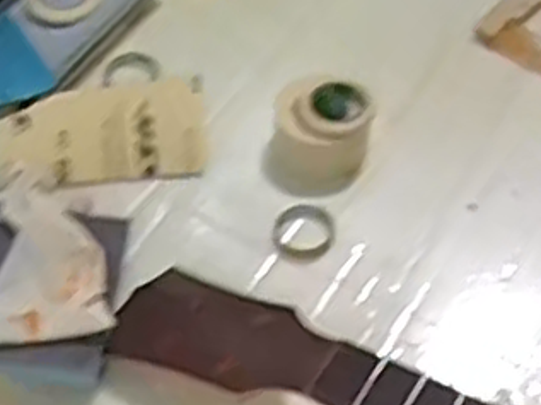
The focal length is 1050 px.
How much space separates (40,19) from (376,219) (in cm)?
26.4

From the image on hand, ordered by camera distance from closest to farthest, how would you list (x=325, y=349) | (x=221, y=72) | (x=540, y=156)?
(x=325, y=349) < (x=540, y=156) < (x=221, y=72)

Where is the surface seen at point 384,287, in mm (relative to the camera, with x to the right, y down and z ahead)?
(63, 47, 576)

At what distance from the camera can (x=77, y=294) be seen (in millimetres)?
531

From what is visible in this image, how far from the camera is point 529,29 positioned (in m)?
0.69

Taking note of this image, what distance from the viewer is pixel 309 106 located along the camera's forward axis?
613 millimetres

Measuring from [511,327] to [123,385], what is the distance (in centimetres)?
20.4

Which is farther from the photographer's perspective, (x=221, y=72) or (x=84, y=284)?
(x=221, y=72)

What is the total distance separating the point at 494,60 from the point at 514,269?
16.0 cm

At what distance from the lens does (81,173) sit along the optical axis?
2.047 feet

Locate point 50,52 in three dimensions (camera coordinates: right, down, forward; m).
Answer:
(-0.137, -0.093, 0.657)

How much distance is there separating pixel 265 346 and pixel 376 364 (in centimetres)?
5.7

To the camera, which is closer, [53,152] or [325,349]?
[325,349]

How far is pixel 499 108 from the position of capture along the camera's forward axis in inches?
25.34

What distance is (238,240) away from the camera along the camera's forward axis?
22.99 inches

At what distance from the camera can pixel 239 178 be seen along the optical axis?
0.61 meters

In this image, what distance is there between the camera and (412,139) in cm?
63.6

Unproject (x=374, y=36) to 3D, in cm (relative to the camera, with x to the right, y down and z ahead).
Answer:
(6.8, -10.8, 69.3)

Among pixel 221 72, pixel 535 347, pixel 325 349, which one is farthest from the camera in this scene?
pixel 221 72

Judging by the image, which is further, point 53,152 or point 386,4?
point 386,4

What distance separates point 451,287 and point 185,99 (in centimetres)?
19.5

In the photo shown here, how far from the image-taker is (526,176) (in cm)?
60.1

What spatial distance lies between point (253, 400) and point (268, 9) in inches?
12.86
